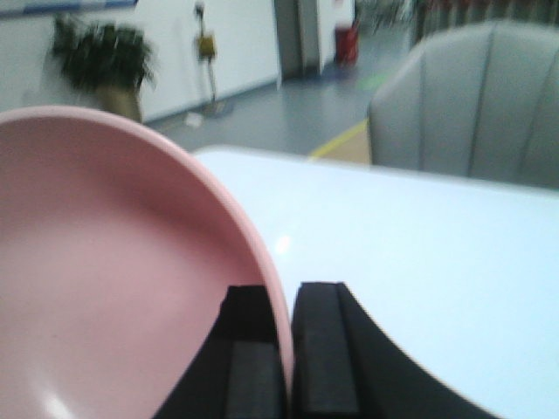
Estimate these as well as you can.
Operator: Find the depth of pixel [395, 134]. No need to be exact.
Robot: 42 inches
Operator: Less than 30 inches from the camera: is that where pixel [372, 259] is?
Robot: yes
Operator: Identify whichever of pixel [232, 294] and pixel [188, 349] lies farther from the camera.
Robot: pixel [188, 349]
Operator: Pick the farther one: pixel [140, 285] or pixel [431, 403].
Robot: pixel [140, 285]
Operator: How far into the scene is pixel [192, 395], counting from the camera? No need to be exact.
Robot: 3 inches
